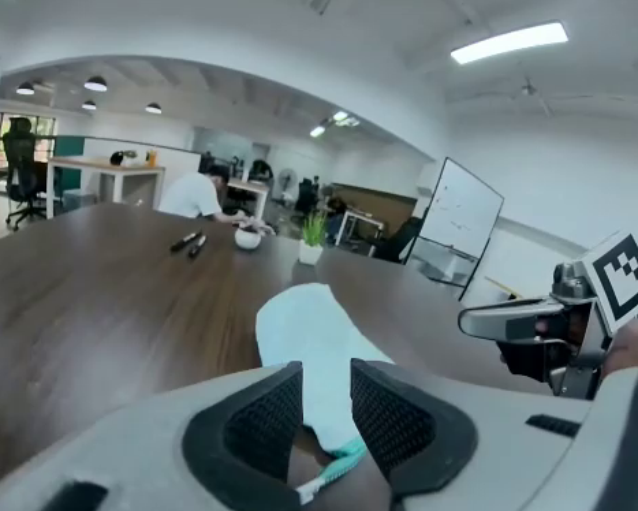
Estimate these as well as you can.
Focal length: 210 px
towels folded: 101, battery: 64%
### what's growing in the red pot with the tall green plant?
the pot is white, not red, and it holds grass-like leaves.

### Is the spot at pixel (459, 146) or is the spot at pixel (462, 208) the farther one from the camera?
The spot at pixel (459, 146) is the more distant one.

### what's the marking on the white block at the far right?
a black and white checkered square pattern

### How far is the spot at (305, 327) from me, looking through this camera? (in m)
Depth: 0.21 m.

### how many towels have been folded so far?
101 towels have been folded.

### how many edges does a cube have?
12 edges

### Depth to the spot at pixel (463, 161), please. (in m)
Its depth is about 2.73 m.

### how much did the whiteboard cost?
i can't tell its price from a photo.

